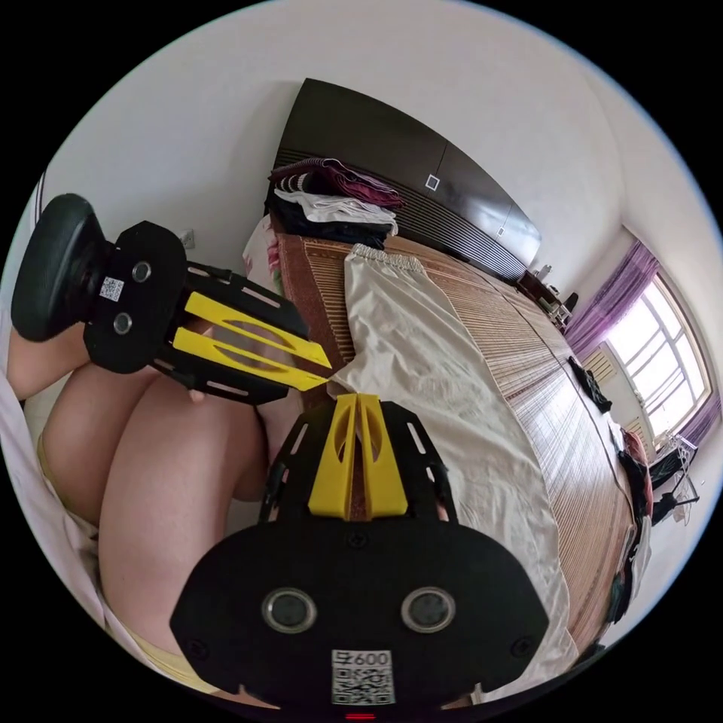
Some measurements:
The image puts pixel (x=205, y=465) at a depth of 270 mm.
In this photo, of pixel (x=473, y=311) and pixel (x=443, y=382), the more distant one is pixel (x=473, y=311).
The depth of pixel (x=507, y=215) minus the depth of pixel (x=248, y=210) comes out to 517 mm.
